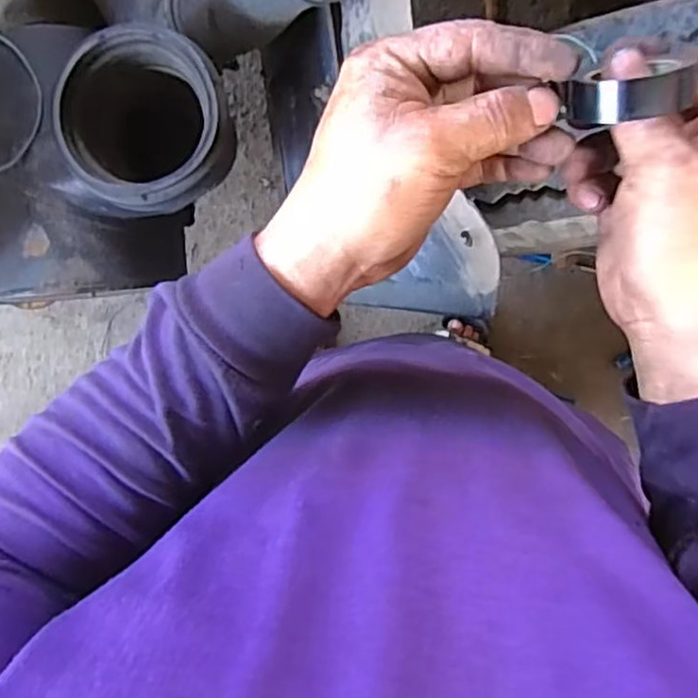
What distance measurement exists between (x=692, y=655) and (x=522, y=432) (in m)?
0.119

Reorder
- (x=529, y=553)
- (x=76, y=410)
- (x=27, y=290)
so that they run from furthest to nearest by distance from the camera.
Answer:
(x=27, y=290) > (x=76, y=410) > (x=529, y=553)

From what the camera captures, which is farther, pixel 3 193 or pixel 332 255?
pixel 3 193

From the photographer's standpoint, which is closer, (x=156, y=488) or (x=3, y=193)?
(x=156, y=488)

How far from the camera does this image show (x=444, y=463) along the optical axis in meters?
0.301

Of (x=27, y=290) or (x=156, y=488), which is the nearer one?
(x=156, y=488)

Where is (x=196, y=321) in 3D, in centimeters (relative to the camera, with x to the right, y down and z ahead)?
(-7.0, -1.2, 29.9)

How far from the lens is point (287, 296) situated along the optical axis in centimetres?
30.0

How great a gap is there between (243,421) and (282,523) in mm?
72

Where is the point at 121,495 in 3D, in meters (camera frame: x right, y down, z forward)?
(-0.110, 0.071, 0.314)

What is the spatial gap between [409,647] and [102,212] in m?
0.583

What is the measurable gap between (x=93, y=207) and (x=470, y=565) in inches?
22.12

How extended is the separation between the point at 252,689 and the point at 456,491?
128 mm

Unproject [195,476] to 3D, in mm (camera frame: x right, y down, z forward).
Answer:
(-76, 63, 322)

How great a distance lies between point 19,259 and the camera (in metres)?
0.675

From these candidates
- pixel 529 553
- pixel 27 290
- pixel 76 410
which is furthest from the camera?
pixel 27 290

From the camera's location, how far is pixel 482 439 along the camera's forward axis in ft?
1.047

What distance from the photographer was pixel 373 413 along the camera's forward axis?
334 mm

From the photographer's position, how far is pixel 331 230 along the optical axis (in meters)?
0.285

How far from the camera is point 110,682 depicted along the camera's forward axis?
0.655 ft

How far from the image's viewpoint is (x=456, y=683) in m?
0.219

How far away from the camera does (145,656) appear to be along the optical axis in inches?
8.16

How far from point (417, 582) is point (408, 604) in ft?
0.039
